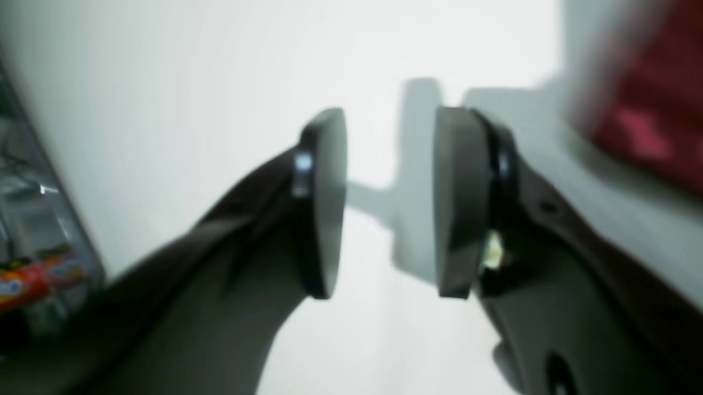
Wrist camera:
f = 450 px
Operator: The spot at 651,247 vs the spot at 216,158: is the first one nearer the camera?
A. Yes
B. No
Robot: A
Operator: The spot at 538,137 vs the spot at 116,126: is the first one nearer the camera?
A. Yes
B. No
Robot: A
Operator: The spot at 441,8 vs the spot at 368,192: is the first one nearer the camera?
A. No
B. Yes
Robot: B
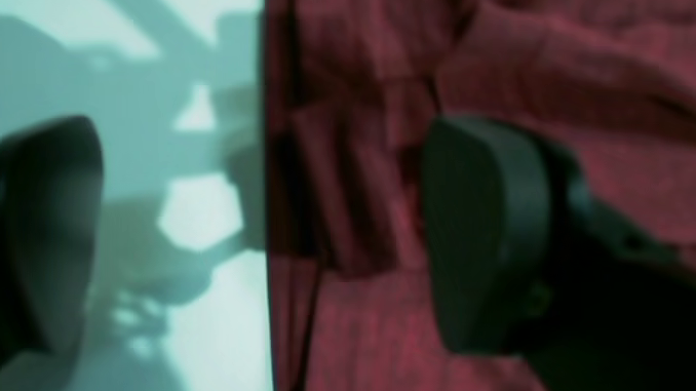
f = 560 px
Operator: The spot at 399,96 vs the spot at 480,373: is the first one nearer the camera?
A. Yes
B. No
Robot: A
